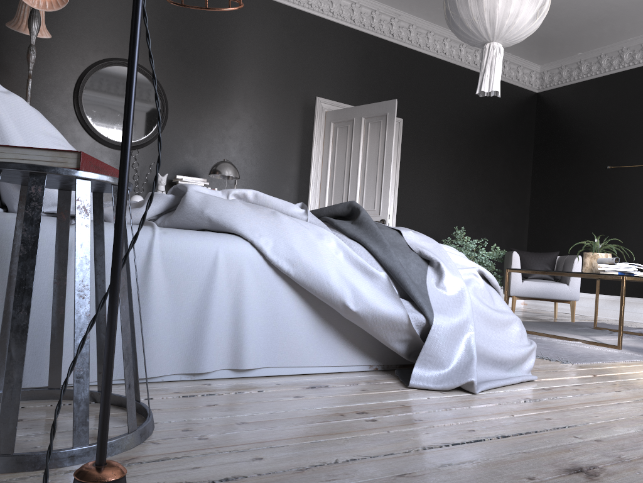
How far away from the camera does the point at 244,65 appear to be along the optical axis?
20.9 feet

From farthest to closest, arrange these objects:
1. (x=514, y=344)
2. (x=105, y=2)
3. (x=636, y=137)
(x=636, y=137) > (x=105, y=2) > (x=514, y=344)

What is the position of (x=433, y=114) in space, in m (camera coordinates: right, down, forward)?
(1.60, -1.96, 7.94)

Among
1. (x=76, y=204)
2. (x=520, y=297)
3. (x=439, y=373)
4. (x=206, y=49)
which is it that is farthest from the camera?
(x=520, y=297)

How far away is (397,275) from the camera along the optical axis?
2.42 metres

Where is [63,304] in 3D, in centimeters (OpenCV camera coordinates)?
(-80, 16, 172)

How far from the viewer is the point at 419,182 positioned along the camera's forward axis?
308 inches

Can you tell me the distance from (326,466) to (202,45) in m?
5.67

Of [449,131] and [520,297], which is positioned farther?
[449,131]

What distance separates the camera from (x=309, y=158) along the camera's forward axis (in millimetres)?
6866

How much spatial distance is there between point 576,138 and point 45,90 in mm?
7249

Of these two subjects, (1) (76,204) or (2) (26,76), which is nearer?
(1) (76,204)

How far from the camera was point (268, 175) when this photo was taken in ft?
21.6

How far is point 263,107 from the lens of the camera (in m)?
6.52

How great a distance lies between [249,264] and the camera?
2258 millimetres

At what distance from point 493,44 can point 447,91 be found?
13.2ft

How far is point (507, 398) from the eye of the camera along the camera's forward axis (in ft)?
7.39

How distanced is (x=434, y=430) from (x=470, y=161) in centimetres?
716

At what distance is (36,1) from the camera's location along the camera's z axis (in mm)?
3698

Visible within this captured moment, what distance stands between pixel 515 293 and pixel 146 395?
5601mm

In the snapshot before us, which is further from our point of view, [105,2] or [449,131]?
[449,131]

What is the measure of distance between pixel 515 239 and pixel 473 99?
7.63ft

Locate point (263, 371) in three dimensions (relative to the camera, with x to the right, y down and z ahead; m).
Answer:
(-0.24, 0.49, 2.31)
